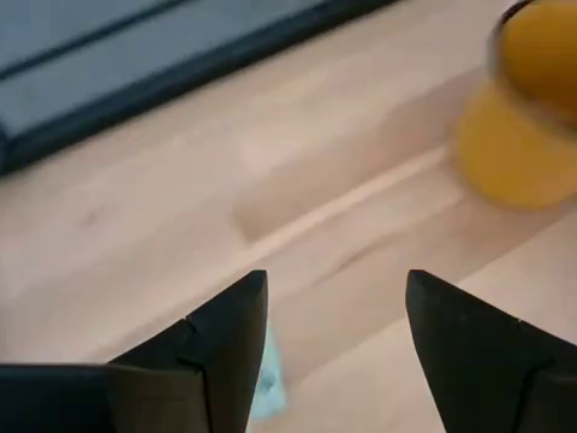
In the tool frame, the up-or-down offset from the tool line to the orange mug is 1.8cm up.
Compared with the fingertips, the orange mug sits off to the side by 14.1cm to the right.
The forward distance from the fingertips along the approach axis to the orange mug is 12.7cm.
